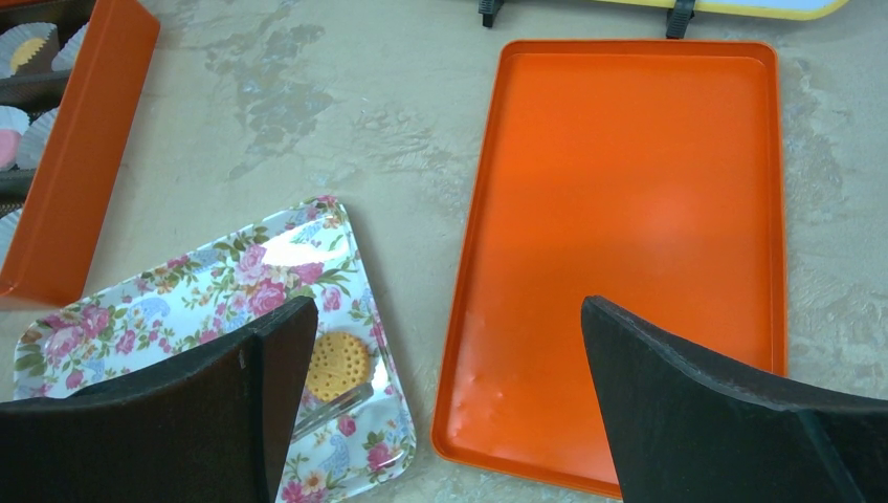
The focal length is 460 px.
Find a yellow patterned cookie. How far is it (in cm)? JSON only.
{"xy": [337, 367], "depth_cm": 30.9}
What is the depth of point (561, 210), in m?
0.329
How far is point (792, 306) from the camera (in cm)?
27.9
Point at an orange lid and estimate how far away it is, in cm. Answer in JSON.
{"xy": [628, 210], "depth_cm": 31.9}
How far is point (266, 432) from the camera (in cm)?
11.0
